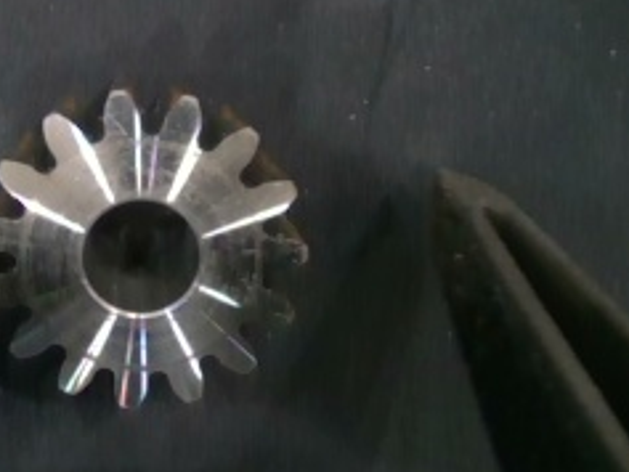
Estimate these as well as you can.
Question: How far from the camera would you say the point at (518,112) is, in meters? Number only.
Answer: 0.137

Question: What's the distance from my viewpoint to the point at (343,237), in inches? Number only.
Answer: 5.4

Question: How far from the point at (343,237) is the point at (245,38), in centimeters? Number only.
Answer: 3.4

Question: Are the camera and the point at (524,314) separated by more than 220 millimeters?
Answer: Nope.

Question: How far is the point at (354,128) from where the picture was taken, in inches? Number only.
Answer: 5.2

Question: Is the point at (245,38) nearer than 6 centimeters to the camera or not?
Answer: Nope.

